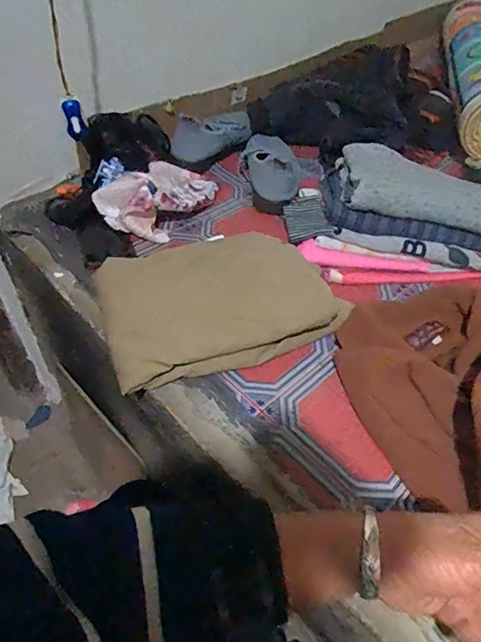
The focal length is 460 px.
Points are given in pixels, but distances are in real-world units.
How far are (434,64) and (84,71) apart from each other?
1.35m

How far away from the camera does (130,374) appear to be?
539 mm

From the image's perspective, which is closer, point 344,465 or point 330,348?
point 344,465

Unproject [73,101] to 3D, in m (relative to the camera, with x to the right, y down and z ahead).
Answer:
(-0.234, -0.309, 0.628)

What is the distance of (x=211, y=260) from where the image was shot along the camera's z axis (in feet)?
2.03

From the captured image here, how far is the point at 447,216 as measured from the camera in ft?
2.30

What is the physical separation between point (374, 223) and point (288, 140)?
1.337 ft

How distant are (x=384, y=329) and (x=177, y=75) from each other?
0.82m

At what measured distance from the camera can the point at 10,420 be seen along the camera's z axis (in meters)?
1.14

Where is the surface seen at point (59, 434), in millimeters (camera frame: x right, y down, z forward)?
(-458, 285, 1163)

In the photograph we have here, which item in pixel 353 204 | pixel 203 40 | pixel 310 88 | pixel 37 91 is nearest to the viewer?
pixel 353 204

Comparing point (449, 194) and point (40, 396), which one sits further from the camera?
point (40, 396)

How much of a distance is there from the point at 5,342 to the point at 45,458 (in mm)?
322

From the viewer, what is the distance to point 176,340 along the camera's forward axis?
21.93 inches

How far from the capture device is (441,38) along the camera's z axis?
1.53 metres

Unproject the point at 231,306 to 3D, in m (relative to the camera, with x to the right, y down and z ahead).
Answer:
(-0.011, -0.019, 0.581)

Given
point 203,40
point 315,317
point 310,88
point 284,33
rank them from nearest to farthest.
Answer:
1. point 315,317
2. point 310,88
3. point 203,40
4. point 284,33

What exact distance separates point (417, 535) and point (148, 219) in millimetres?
581

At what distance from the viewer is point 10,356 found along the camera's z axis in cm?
108.9

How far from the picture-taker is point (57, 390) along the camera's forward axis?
117.3cm

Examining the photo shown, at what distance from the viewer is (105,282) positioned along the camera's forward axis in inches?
24.91

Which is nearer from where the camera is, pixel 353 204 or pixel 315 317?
pixel 315 317

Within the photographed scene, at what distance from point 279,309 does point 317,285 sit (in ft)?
0.22
